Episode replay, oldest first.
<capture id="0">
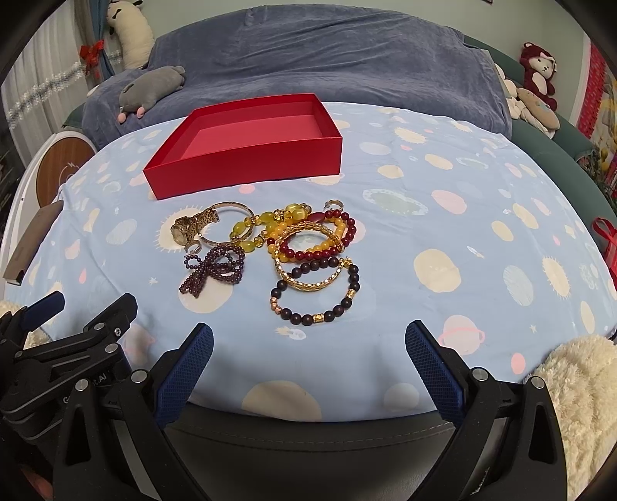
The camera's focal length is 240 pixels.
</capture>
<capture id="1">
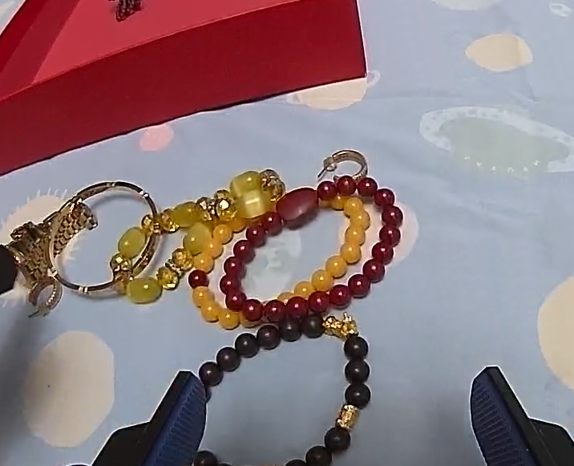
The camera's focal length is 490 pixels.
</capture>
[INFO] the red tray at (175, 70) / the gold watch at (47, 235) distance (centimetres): 9.9
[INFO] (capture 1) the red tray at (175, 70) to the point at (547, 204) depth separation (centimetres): 5.3
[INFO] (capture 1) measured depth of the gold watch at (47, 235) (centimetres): 21.9
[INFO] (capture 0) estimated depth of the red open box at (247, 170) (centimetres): 25.4
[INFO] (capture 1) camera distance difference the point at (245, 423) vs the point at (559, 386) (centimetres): 2.1
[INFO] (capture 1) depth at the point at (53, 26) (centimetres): 36.1
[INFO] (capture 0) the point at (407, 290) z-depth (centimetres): 18.0
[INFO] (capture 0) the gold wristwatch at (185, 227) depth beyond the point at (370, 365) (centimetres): 6.8
